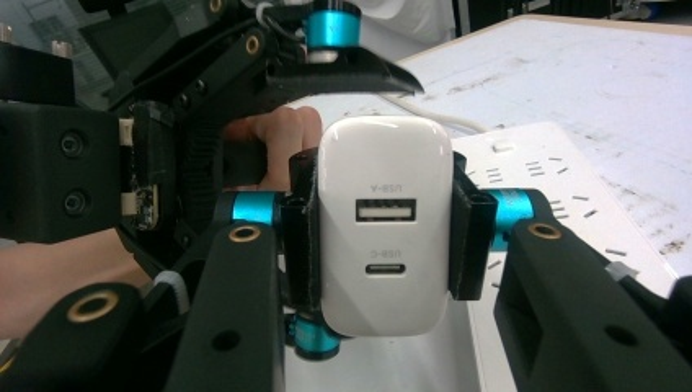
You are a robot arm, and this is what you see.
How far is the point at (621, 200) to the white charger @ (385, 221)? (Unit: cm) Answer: Estimated: 21.4 centimetres.
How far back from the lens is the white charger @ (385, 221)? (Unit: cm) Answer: The white charger @ (385, 221) sits about 9.2 centimetres away.
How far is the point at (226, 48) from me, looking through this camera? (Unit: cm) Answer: Its depth is about 11.2 centimetres.
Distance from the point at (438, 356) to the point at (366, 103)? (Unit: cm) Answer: They're about 37.2 centimetres apart.
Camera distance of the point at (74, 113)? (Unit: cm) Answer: I'd estimate 11.9 centimetres.
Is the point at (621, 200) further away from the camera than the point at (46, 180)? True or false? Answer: True
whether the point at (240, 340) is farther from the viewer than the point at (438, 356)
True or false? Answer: False
